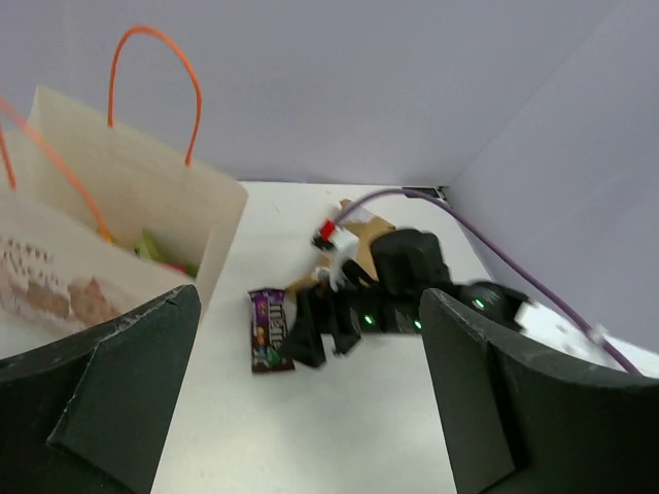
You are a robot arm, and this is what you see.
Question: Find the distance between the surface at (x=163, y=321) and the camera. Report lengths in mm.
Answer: It's roughly 120 mm from the lens.

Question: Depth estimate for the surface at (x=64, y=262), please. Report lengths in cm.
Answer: I'd say 33.9 cm.

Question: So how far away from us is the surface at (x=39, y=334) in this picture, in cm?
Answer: Close to 45.5 cm.

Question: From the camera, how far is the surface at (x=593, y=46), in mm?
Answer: I'd say 727 mm.

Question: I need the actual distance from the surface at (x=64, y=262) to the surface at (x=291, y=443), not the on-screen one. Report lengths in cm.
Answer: Best guess: 35.0 cm.

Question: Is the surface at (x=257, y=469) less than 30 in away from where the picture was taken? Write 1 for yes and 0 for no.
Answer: 1

